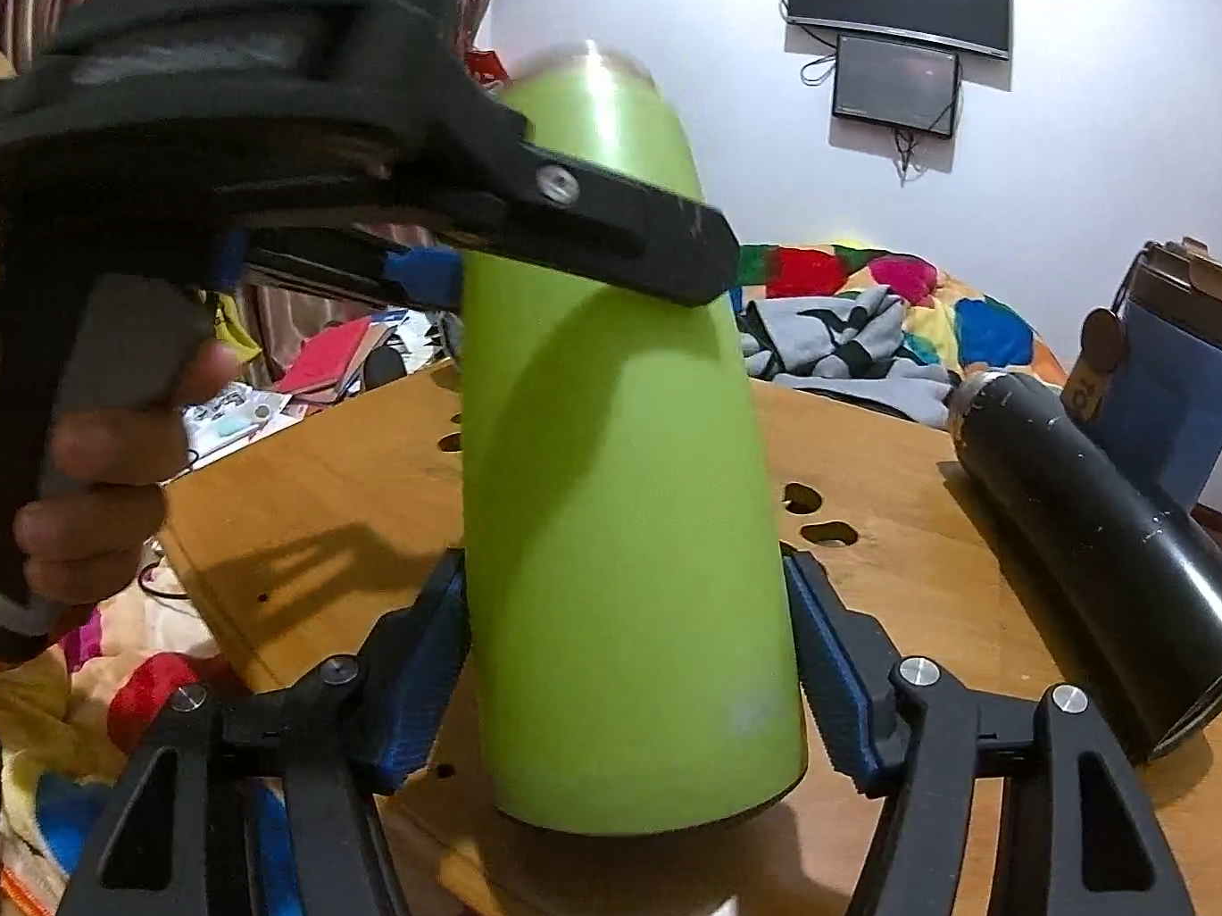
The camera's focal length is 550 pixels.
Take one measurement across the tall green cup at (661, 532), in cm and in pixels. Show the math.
True size ≈ 5.4 cm
Opposite edges: (467, 553), (774, 521)
Size in pixels = √((774 − 467)² + (553 − 521)²) = 309 px
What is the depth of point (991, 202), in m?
1.376
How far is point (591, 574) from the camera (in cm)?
7.9
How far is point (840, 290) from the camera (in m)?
0.805
